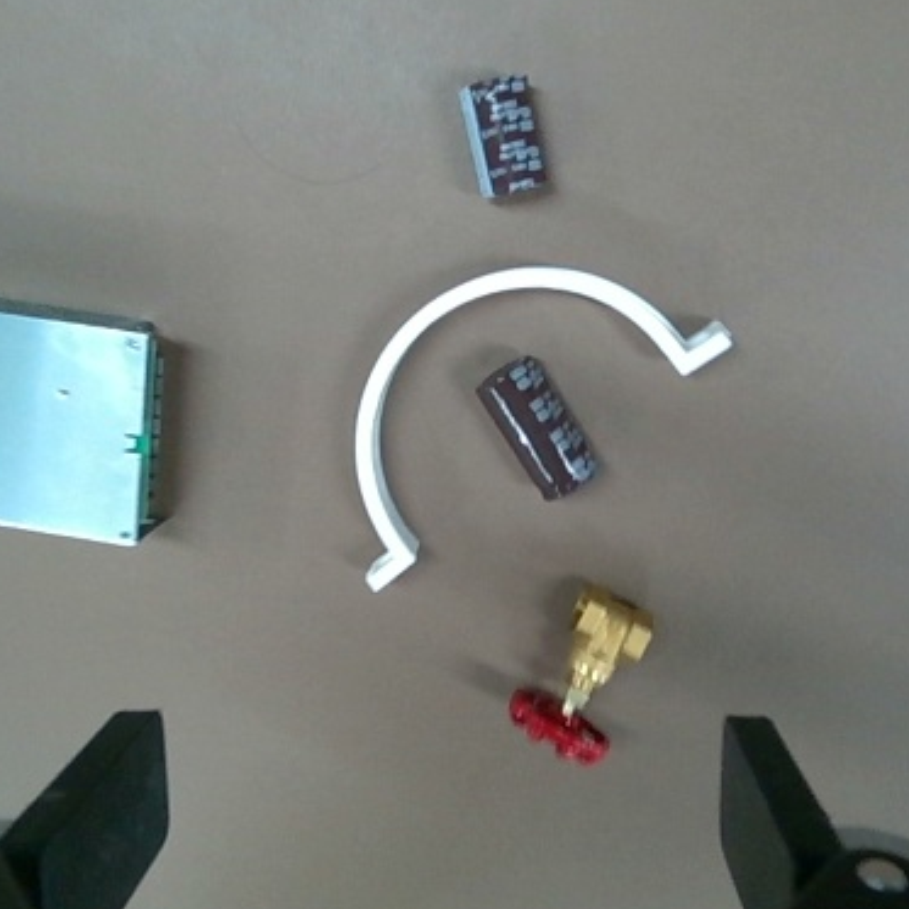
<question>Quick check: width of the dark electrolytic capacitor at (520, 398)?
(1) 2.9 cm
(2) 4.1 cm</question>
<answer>(1) 2.9 cm</answer>
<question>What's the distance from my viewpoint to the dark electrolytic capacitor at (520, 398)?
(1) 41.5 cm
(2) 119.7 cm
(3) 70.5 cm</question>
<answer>(1) 41.5 cm</answer>
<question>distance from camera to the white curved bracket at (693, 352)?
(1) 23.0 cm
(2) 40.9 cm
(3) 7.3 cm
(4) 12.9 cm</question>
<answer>(2) 40.9 cm</answer>
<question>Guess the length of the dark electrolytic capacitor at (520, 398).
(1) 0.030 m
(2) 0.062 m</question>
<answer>(2) 0.062 m</answer>
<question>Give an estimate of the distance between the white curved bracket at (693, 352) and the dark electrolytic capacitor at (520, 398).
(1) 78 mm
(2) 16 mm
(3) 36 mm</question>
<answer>(1) 78 mm</answer>
